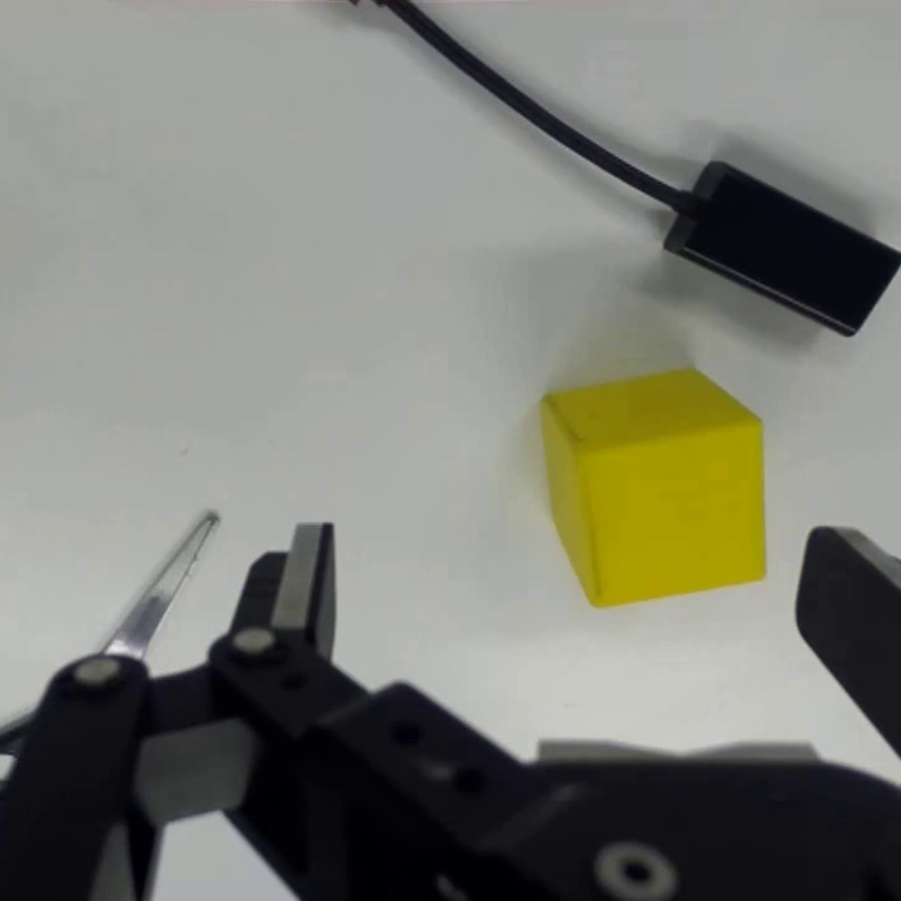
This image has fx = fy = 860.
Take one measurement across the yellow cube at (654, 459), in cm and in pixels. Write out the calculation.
Physical size ≈ 6.7 cm
Edges: (641, 376), (677, 594)
Size in pixels = √((677 - 641)² + (594 - 376)²) = 221 px
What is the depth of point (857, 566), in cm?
14.0
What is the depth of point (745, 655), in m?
0.308
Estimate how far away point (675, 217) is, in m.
0.253
